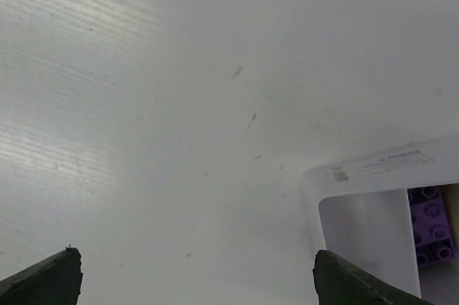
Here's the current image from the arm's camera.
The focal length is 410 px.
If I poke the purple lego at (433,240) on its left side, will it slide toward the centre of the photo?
no
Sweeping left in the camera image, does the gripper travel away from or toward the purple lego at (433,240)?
away from
